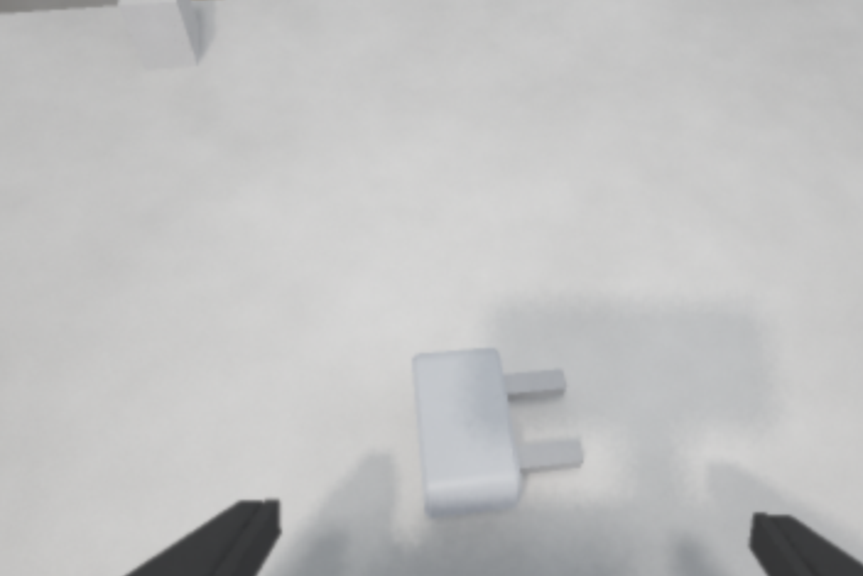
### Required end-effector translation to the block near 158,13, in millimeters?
left by 129 mm, up by 112 mm and forward by 174 mm

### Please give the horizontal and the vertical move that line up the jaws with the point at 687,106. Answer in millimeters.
right by 75 mm and up by 80 mm

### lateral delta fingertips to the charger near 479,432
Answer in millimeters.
left by 8 mm

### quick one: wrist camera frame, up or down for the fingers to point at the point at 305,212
up

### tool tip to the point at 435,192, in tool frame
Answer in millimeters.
left by 26 mm, up by 48 mm and forward by 144 mm

